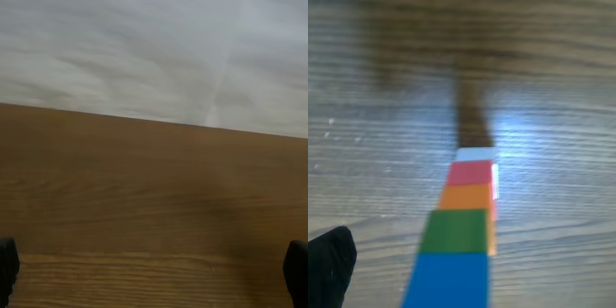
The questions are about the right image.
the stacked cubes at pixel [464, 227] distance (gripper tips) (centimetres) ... 1.8
